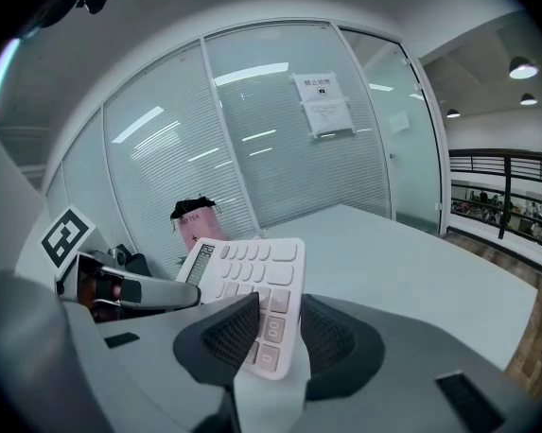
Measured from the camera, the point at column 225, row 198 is 93.6cm away.
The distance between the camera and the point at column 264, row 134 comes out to 86.6cm.
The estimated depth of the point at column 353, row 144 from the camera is 88.8cm.
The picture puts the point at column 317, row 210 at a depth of 98.1cm.
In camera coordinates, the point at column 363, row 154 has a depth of 90.5cm.
